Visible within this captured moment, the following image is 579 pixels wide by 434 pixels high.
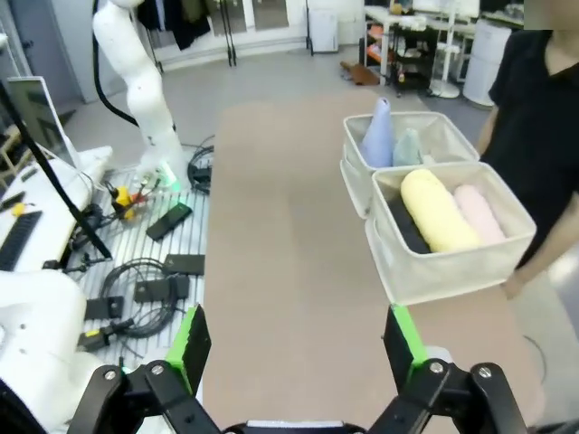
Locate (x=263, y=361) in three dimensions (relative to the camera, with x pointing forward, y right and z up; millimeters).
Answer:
(526, -45, -232)

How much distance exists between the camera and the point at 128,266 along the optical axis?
827mm

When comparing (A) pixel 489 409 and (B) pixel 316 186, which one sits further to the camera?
(B) pixel 316 186

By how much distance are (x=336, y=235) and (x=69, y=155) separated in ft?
2.890

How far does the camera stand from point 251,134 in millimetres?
1002

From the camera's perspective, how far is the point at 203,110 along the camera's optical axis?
3043mm

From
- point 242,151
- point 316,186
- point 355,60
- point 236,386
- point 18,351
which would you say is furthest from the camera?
point 355,60

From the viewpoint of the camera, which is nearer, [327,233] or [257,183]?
[327,233]

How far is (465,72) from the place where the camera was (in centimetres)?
306.6

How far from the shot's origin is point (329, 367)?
1.670 ft

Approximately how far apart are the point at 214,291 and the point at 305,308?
0.181 metres

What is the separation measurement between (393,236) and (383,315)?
15.2 centimetres

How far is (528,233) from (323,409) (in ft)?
1.519

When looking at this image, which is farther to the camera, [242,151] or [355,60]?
[355,60]

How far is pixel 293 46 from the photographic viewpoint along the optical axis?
13.223ft

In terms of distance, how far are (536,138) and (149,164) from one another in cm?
110.7

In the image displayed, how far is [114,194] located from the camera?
3.162 ft

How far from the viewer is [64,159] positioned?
3.037 ft

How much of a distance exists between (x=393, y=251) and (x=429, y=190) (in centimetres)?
14.8

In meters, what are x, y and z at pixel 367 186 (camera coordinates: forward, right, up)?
(0.662, 0.160, 0.079)

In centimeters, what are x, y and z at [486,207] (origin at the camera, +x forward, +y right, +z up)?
(61.8, 42.1, 3.8)

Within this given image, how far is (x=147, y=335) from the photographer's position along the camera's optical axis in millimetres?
714

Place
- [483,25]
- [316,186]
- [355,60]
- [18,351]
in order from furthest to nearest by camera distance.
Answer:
[355,60], [483,25], [316,186], [18,351]
